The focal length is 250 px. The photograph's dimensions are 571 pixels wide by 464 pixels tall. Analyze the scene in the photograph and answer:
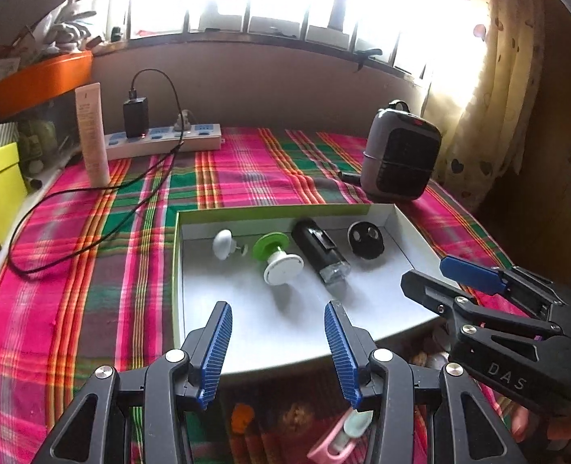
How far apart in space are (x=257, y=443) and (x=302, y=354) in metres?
0.07

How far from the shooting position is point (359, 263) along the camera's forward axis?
0.24 metres

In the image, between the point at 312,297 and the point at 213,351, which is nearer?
the point at 213,351

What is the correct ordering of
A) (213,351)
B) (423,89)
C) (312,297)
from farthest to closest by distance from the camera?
(423,89) > (312,297) > (213,351)

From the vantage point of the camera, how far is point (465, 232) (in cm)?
34.1

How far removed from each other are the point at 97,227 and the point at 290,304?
224mm

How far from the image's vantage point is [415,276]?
0.14m

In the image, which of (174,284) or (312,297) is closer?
(174,284)

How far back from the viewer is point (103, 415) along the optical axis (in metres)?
0.04

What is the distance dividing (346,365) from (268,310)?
0.12 metres

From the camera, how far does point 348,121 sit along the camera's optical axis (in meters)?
0.63

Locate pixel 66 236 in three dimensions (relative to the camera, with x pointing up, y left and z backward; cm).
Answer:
(-0.1, 24.5, -20.0)

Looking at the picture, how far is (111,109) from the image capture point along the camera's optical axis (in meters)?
0.42

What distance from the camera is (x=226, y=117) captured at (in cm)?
54.0

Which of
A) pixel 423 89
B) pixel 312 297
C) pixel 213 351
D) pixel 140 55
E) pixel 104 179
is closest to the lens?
pixel 213 351

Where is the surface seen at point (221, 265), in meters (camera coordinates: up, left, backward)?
(-0.029, 0.056, -0.214)

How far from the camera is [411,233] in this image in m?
0.25

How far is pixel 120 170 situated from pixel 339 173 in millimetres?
351

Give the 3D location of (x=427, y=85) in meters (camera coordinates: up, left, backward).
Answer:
(0.448, -0.430, -0.568)

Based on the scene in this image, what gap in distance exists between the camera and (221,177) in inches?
12.84

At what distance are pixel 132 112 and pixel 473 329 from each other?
484 millimetres

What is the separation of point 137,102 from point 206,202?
0.785 ft

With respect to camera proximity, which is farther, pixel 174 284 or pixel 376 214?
pixel 376 214
